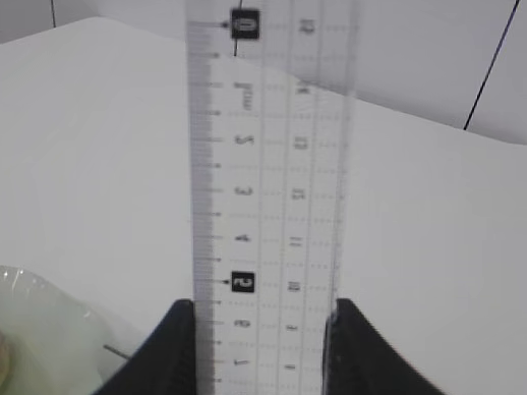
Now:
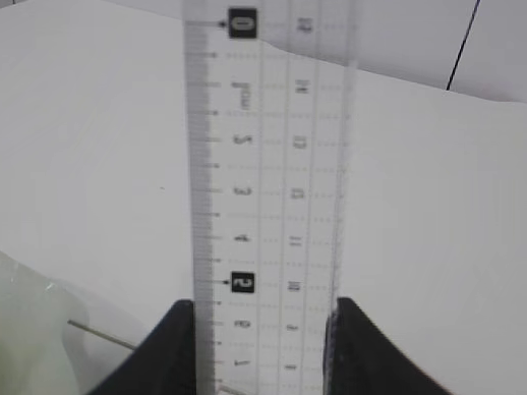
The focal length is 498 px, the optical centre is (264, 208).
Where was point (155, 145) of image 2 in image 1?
[182, 175]
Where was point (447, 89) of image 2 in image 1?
[463, 129]
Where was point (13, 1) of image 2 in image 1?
[54, 24]
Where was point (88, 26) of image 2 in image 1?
[124, 54]
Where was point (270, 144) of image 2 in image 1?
moved
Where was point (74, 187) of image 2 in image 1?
[107, 214]
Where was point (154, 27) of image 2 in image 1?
[186, 57]
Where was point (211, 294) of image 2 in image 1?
moved
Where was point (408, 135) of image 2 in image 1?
[423, 176]
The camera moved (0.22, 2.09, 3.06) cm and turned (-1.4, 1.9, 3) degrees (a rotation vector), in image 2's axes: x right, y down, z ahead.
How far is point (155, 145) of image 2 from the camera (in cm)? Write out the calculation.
In image 1: (182, 175)
Lens distortion: small
Without the rotation = (182, 175) rotated by (1.4, -1.9, -3) degrees = (163, 167)
Shift in y = 167 - 145 = 22 px
Pixels from centre = 167 - 208 = -41 px
Depth = (focal length * move down - pixels from centre * move ahead) / shift = (498 * 2.09 - (-41) * 3.06) / 22 = (1040.82 - (-125.46)) / 22 = 1166.28 / 22 = 53.0 cm
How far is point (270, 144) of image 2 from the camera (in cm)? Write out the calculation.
In image 1: it moved, so can't triangulate
Estimated depth: about 9.7 cm
